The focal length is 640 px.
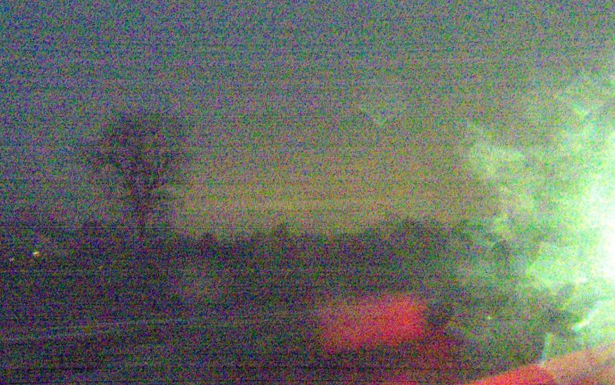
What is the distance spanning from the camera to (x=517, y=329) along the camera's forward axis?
32.5 feet

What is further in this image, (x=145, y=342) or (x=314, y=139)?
(x=145, y=342)

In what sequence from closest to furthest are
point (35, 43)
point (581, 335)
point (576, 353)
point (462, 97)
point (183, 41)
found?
point (35, 43)
point (183, 41)
point (462, 97)
point (576, 353)
point (581, 335)

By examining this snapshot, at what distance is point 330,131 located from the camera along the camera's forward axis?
2.68 metres

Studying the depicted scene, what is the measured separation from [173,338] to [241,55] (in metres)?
7.46

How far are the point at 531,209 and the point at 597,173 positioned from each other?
10938mm

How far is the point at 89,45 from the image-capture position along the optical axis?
167 centimetres

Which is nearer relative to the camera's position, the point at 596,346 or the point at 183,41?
the point at 183,41

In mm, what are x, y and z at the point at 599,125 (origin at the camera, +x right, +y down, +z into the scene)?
(33035, -7234, 76602)

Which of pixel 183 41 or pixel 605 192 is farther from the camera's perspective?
pixel 605 192

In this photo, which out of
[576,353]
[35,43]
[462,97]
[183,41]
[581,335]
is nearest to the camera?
[35,43]

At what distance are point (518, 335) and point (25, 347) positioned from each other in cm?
658

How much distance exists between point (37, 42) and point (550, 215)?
7140cm

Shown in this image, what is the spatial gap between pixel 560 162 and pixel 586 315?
194ft

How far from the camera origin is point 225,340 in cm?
879

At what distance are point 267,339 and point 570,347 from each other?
14.1ft

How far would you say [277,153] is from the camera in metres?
2.57

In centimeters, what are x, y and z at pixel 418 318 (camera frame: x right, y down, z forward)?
(171, 187, 994)

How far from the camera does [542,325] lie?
10943 mm

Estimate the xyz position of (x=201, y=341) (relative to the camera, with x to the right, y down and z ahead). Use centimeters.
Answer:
(-148, 198, 867)

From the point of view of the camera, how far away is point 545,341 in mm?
9304

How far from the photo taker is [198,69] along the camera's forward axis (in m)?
2.02

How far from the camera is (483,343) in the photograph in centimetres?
943
